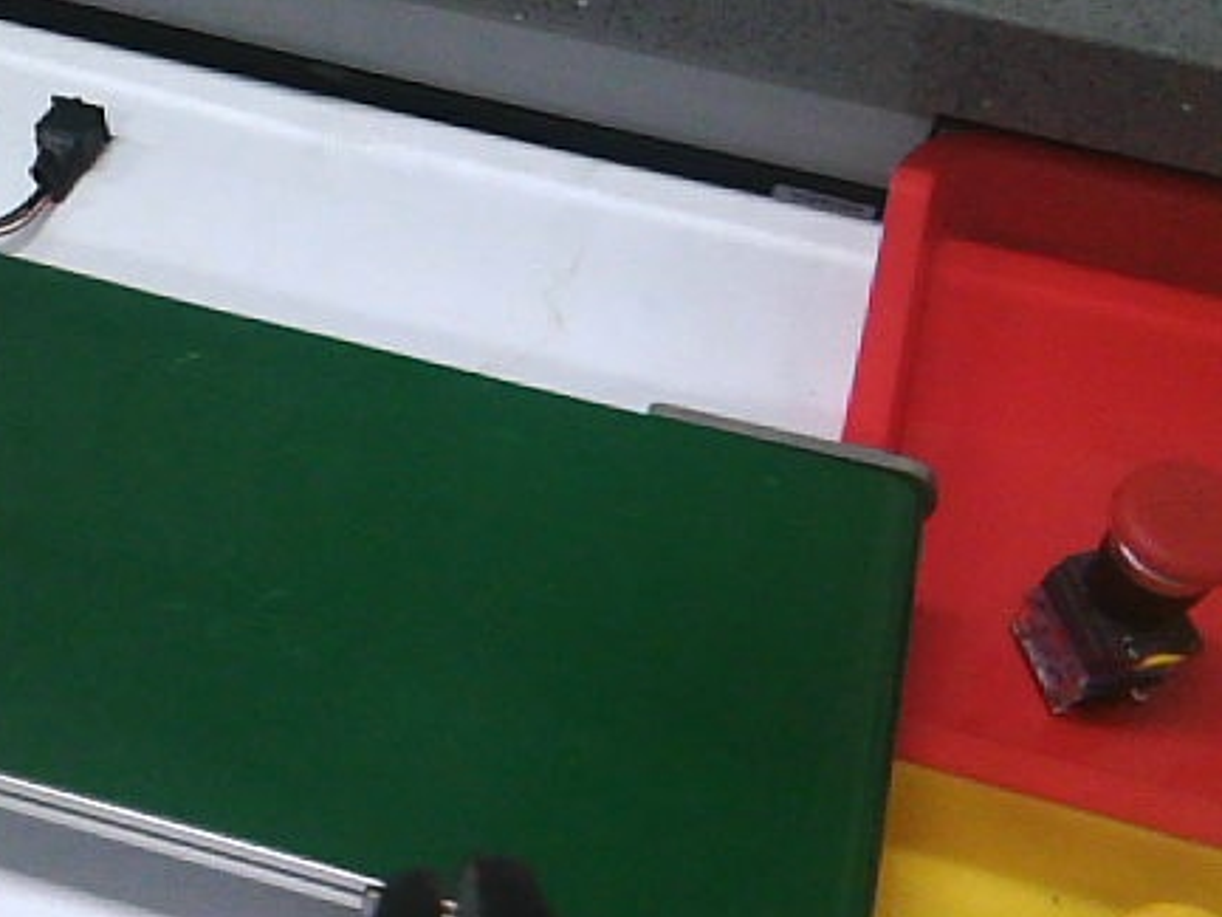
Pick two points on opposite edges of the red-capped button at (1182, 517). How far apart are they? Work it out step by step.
True size ≈ 3.6 cm
Endpoints: (1165, 460), (1205, 589)
Size in pixels = √((1205 - 1165)² + (589 - 460)²) = 135 px
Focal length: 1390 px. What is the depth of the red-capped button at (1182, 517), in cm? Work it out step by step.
Distance = focal length × true size / size in pixels = 1390 × 3.6 / 135 = 37.1 cm
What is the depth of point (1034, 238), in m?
0.496
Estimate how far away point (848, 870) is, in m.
0.311
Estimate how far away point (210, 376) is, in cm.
37.7
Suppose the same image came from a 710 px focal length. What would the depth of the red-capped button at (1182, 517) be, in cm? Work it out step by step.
Distance = focal length × true size / size in pixels = 710 × 3.6 / 135 = 18.9 cm
